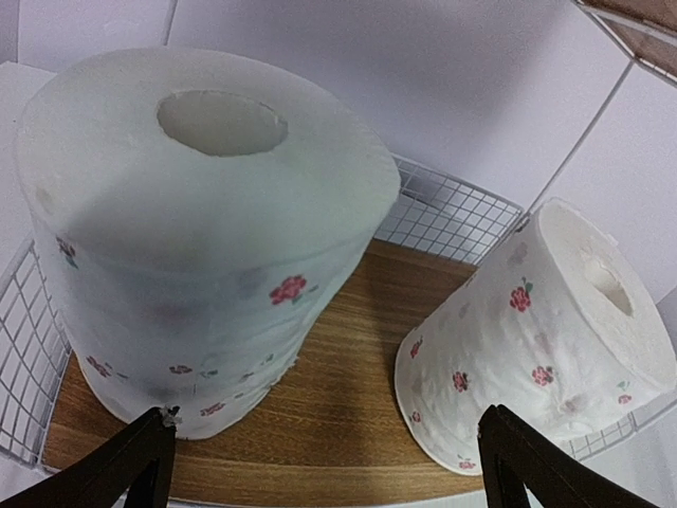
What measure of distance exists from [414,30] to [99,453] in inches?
14.58

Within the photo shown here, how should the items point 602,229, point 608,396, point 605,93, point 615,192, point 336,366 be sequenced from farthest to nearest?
point 602,229
point 615,192
point 605,93
point 336,366
point 608,396

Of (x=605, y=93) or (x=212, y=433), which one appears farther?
(x=605, y=93)

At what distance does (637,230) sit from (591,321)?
49.7 centimetres

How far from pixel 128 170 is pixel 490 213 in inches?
16.73

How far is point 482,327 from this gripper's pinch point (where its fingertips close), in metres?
0.076

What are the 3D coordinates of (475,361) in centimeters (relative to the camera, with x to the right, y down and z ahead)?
(6.0, 4.6, 13.4)

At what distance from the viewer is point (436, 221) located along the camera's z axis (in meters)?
0.367

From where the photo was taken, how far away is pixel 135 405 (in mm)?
101

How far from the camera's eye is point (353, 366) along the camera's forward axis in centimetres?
19.0

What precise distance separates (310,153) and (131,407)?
0.102 m

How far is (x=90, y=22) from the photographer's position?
0.960 ft

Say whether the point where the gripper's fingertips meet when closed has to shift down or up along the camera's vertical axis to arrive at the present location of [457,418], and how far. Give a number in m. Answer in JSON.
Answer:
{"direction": "down", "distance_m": 0.024}

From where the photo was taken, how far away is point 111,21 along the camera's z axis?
0.965 ft

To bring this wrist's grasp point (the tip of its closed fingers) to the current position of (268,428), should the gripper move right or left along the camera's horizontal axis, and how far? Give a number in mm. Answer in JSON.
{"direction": "left", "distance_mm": 27}

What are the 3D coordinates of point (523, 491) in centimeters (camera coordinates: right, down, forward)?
(5.4, 6.7, 7.4)

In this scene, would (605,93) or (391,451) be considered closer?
(391,451)

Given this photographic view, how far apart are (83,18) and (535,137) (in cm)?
53.8

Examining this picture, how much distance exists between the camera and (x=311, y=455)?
14.6cm

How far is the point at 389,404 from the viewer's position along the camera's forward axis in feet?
0.591

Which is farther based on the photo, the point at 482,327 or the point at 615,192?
the point at 615,192

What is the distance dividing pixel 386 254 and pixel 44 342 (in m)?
0.236

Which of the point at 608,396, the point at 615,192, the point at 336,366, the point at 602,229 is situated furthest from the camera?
the point at 602,229

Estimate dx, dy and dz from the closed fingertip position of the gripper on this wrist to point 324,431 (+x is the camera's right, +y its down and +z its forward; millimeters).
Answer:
(-2, 34, 64)

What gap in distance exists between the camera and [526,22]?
0.271 m

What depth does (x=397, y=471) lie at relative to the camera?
0.502 feet

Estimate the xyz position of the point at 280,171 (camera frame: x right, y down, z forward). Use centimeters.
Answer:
(-1.1, -1.7, 8.1)
